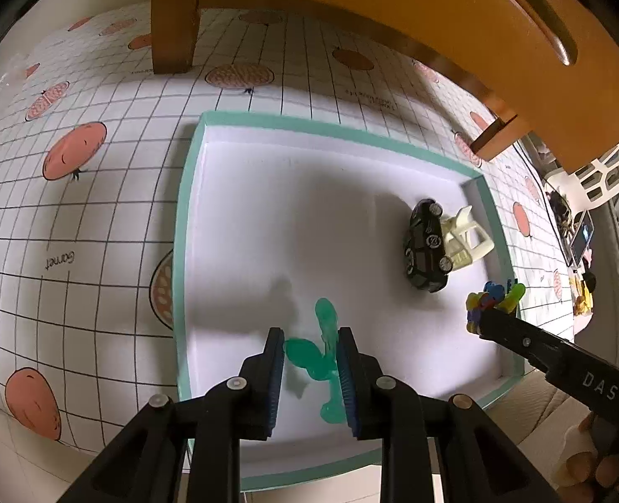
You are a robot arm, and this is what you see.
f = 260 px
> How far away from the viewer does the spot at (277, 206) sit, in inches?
7.0 inches from the camera.
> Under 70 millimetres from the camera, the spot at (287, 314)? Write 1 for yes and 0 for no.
0
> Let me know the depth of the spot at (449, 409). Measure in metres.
Estimated at 0.061 metres.
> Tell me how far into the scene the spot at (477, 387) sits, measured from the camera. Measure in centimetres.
Its depth is about 18.5 centimetres.
